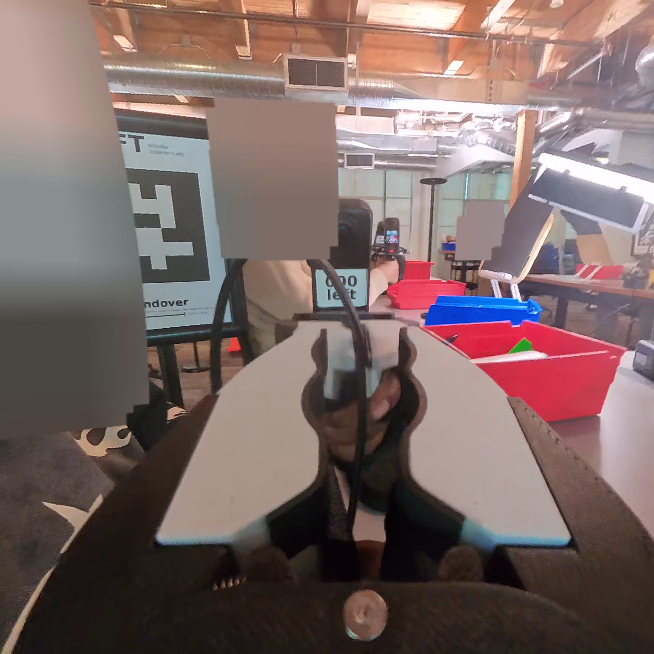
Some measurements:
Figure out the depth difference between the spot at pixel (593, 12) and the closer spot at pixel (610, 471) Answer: 345.1 cm farther.
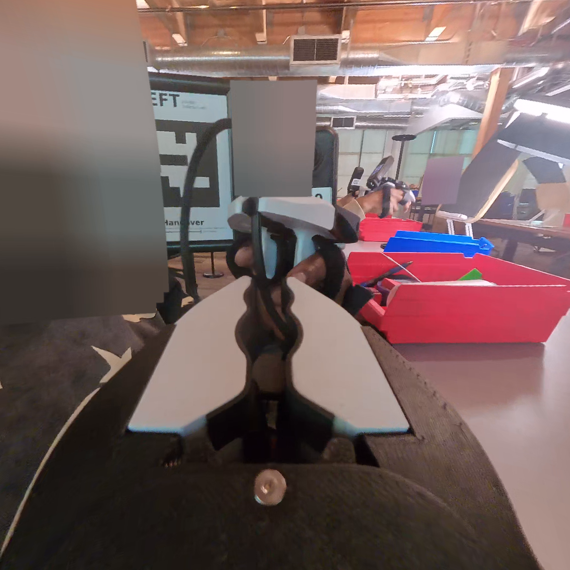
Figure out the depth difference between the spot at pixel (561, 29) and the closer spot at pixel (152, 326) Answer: 358.8 cm farther.
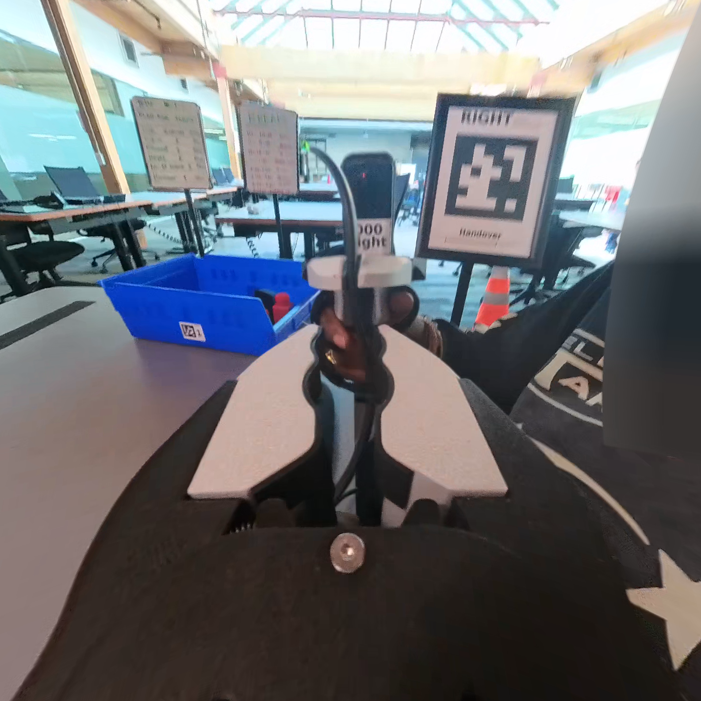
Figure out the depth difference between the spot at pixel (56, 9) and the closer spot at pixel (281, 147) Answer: 164.8 cm farther.
